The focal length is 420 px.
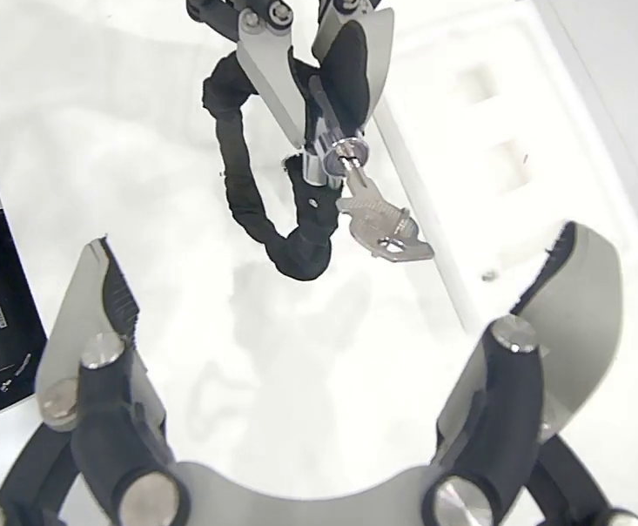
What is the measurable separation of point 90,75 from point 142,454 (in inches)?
17.88

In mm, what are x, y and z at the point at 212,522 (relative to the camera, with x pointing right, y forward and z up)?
(-15, 59, -35)

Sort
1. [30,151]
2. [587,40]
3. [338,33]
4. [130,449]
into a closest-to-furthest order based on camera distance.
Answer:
[130,449]
[338,33]
[30,151]
[587,40]

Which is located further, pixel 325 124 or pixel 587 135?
pixel 587 135

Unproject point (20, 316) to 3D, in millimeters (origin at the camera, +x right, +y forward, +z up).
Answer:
(-501, 700, -90)

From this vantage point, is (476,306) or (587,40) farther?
(587,40)

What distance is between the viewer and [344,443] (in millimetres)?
421

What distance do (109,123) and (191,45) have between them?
0.384ft

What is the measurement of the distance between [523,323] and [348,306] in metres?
0.347

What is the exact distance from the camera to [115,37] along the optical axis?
1.345 feet

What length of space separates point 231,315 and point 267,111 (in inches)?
8.32

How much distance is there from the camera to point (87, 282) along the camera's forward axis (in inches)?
4.02

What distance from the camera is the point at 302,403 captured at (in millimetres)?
419

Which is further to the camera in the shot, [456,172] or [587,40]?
[587,40]

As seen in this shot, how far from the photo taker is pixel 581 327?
80 millimetres

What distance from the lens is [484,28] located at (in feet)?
1.372

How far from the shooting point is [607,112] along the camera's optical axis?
43.12 inches

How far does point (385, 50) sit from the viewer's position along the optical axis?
0.510ft

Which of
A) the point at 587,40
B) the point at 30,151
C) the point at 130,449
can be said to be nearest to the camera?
the point at 130,449

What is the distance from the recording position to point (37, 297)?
394 millimetres

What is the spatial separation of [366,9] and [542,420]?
0.510 feet

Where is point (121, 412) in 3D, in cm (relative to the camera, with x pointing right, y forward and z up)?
(-3.4, 7.3, -2.5)

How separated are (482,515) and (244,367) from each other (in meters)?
0.374
